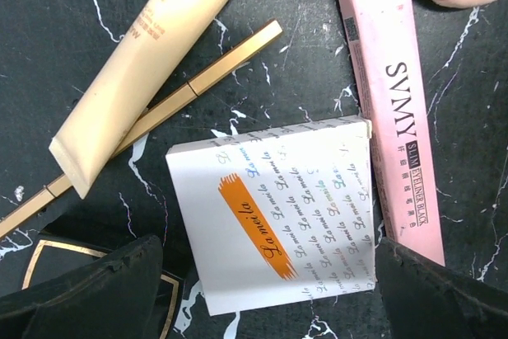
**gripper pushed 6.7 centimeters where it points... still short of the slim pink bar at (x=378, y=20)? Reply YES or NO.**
NO.

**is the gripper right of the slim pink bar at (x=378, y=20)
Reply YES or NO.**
NO.

